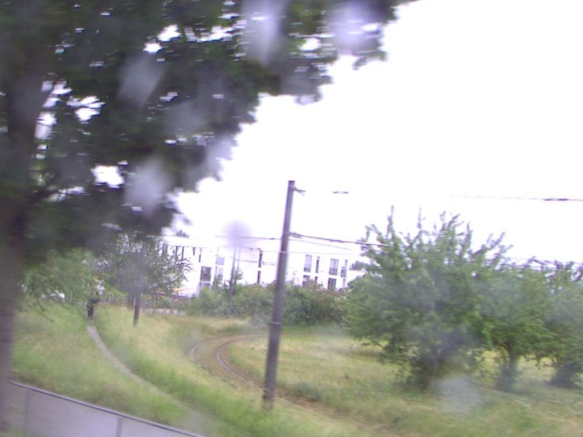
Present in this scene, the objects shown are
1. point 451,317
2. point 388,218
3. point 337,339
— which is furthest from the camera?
point 337,339

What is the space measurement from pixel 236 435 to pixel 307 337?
137ft

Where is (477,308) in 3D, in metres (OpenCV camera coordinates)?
(6.03, 2.96, 23.50)

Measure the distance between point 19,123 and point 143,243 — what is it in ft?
5.53

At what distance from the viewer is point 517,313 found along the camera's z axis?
1042 inches

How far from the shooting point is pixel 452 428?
70.5ft

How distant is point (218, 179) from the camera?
23.5 ft

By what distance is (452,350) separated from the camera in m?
26.4

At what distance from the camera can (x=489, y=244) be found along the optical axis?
2657 centimetres

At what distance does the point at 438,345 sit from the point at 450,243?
502cm

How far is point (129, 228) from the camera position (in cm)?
688

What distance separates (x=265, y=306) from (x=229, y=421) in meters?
42.3

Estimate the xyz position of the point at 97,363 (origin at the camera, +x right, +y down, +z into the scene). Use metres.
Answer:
(-5.42, 3.90, 17.73)

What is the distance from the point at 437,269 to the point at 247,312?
108 feet

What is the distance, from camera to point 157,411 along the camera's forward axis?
609 inches

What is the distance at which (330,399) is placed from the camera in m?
24.9

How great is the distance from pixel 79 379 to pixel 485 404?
14642mm

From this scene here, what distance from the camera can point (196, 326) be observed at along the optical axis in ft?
157

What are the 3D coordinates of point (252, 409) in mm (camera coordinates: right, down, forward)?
(-1054, 5020, 17735)

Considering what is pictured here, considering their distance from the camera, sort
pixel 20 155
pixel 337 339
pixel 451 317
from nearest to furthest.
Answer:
1. pixel 20 155
2. pixel 451 317
3. pixel 337 339

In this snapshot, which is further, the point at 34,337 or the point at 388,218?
the point at 388,218

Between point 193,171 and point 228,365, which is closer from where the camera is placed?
point 193,171
